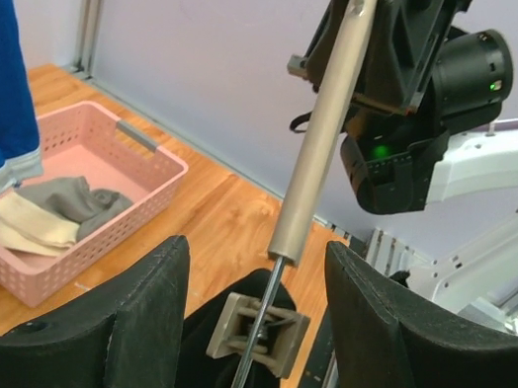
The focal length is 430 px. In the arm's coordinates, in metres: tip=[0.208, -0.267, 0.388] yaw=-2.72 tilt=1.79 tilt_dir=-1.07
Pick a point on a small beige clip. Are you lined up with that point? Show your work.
Small beige clip: at (286, 349)
Going straight down, the gripper lands at: (255, 246)
Gap right in the picture ≈ 0.014 m
Gap up in the picture ≈ -0.032 m
Picture right, in the arm's axes = (cos(yaw), sin(yaw)) = (cos(-2.72), sin(-2.72)) = (-0.912, -0.409)
Picture up, in the arm's axes = (-sin(yaw), cos(yaw)) = (0.409, -0.912)
Move = gap right * picture right + gap up * picture up = 0.014 * (-0.912, -0.409) + (-0.032) * (0.409, -0.912) = (-0.026, 0.023) m
New position = tip + move = (0.208, -0.267) + (-0.026, 0.023) = (0.182, -0.244) m
Length of the move = sqrt((-0.026)^2 + 0.023^2) = 0.035 m
Lined up (within 0.02 m)? 0.035 >= 0.02, so no
